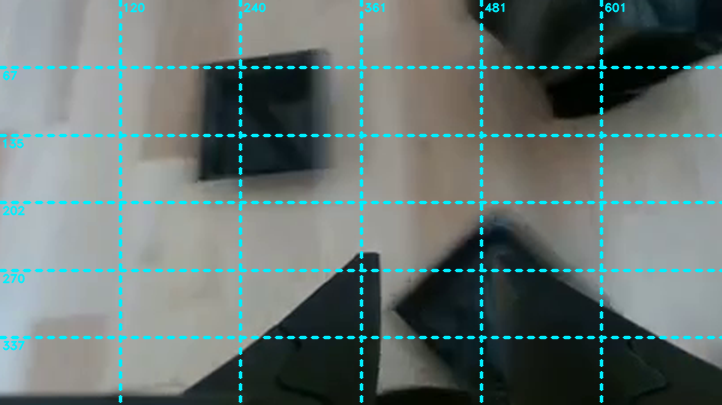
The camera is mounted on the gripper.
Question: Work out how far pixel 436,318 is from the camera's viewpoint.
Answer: 23.4 cm

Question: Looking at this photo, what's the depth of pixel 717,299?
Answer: 22.3 cm

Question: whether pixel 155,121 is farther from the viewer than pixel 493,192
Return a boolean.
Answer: True

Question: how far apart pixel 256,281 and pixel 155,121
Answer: 10.2 cm

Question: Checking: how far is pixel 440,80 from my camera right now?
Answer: 27.5 cm

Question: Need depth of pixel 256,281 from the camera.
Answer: 25.7 cm

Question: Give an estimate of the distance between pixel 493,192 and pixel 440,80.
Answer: 6.3 cm

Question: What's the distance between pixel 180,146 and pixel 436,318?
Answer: 15.0 cm

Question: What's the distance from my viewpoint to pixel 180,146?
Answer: 28.6 cm

